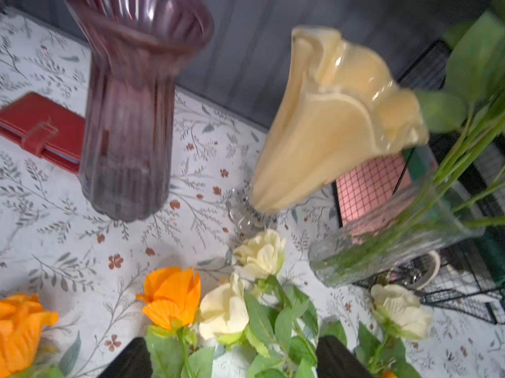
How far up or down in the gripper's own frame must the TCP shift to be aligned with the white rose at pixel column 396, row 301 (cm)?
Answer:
18.2 down
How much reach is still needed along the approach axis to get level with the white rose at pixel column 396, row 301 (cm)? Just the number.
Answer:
20.0
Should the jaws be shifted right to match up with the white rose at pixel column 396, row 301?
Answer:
Yes.
